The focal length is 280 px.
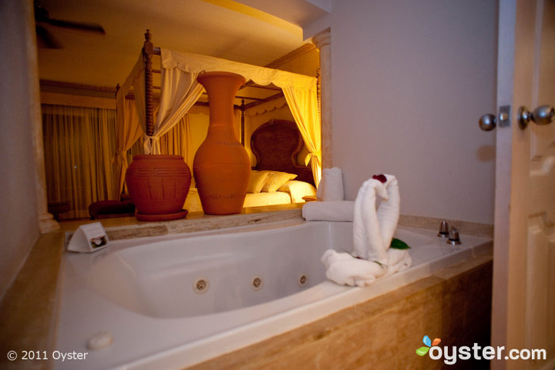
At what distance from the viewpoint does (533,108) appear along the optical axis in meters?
0.85

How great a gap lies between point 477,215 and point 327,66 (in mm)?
1528

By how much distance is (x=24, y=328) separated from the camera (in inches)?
19.3

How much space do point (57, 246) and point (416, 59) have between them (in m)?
2.02

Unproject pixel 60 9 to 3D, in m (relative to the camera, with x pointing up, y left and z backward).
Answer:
(2.14, 2.64, -3.42)

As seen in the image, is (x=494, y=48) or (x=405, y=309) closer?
(x=405, y=309)

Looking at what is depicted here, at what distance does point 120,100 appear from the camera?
463 cm

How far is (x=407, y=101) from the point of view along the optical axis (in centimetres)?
167

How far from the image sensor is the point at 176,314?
1.16 metres

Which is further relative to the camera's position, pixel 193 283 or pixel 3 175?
pixel 193 283

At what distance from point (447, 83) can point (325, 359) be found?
1496 millimetres

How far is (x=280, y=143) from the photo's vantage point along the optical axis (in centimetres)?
491

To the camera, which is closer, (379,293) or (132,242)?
(379,293)

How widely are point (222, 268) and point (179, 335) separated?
791mm

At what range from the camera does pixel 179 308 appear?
3.88ft

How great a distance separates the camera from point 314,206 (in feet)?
6.02

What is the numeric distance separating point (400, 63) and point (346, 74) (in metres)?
0.46

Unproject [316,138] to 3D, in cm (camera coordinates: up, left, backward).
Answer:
(66, -55, -394)

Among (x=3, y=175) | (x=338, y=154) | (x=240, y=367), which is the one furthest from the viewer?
(x=338, y=154)

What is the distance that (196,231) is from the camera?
156 centimetres

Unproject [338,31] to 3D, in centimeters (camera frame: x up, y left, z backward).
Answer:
(117, -46, -213)

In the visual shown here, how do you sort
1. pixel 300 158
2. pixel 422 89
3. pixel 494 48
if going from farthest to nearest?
pixel 300 158
pixel 422 89
pixel 494 48

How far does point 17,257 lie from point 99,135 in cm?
680
